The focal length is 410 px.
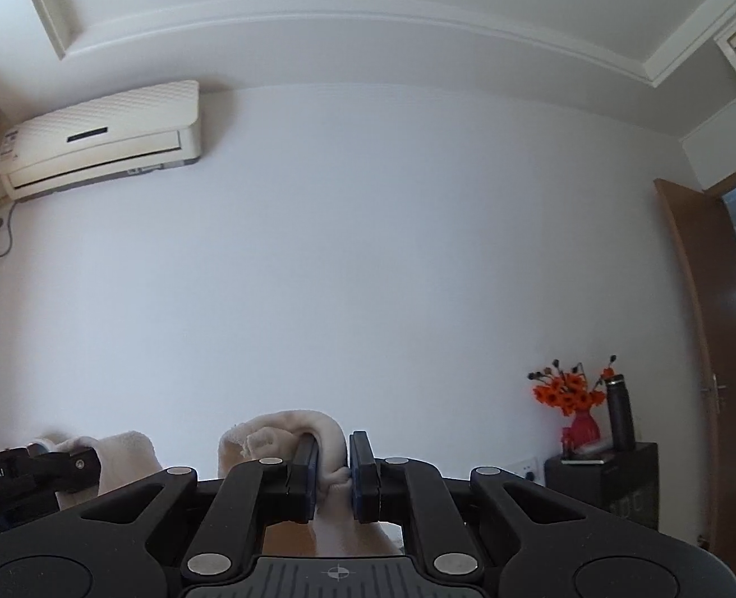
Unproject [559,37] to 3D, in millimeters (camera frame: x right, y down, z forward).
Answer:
(923, -1251, 1557)

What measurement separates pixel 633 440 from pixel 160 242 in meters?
1.745

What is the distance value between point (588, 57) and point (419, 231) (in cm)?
132.1

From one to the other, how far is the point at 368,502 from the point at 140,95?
63.86 inches

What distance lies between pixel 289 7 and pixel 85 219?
1.067 m

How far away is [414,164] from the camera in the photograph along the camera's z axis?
1586mm

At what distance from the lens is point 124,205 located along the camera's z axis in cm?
131.0

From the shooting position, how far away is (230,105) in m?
1.500

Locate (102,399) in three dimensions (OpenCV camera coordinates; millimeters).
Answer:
(-847, 305, 1125)

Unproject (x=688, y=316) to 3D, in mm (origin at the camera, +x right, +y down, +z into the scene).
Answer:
(1710, 37, 1753)

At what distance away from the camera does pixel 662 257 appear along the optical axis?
1811 mm

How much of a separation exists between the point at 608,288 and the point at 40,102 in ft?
8.154

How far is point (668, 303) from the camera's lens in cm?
173.3

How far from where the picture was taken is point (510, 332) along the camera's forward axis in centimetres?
146.7

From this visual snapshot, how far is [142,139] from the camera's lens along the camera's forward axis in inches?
48.66

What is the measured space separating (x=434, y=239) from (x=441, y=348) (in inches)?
15.65

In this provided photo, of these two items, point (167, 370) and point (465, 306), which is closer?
point (167, 370)

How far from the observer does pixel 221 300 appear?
129.2cm

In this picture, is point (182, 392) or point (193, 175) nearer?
point (182, 392)

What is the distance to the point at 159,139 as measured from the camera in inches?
49.60

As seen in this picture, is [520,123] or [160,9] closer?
[160,9]
